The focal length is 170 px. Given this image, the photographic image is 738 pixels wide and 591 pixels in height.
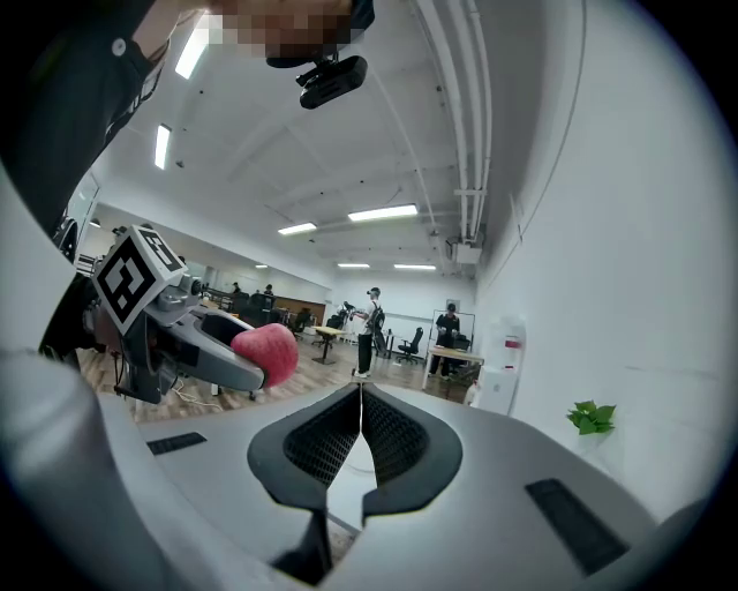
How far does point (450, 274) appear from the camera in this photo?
5321 millimetres

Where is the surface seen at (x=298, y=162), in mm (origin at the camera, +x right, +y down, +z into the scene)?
(-1258, -2394, 2577)

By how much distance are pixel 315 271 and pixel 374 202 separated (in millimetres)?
2995

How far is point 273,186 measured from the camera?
3.184 metres

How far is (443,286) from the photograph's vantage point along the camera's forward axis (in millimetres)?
5326

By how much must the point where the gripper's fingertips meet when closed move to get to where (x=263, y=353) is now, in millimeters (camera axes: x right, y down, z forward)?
(-94, 4, 43)

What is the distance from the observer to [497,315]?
219.2cm

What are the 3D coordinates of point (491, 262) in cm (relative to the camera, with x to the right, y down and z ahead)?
(229.8, -59.6, 280.7)

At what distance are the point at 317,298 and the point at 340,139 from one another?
418.9 cm

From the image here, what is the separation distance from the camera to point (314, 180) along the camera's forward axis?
2999 millimetres

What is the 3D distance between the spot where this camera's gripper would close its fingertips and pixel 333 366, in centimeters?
365.3

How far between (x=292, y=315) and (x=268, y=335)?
5513 millimetres

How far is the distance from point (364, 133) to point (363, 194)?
1276 millimetres

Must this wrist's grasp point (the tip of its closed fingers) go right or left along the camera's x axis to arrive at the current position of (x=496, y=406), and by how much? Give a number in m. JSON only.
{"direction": "right", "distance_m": 1.073}

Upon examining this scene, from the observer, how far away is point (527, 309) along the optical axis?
1.185 metres

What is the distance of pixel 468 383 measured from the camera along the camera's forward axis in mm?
2282

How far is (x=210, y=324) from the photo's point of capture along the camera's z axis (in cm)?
16.3

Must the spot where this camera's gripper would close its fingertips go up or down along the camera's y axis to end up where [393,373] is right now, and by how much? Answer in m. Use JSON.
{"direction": "down", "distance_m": 1.688}

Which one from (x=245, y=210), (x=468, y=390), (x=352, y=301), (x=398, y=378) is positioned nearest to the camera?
(x=468, y=390)

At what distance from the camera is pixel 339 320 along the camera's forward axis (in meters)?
4.761

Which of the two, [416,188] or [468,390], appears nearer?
[468,390]

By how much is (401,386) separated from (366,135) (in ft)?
13.557

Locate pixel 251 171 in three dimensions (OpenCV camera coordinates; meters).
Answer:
(-2.393, -2.550, 2.758)

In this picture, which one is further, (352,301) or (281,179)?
(352,301)

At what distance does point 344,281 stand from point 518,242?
16.844 feet

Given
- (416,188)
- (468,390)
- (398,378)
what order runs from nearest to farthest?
(468,390), (416,188), (398,378)
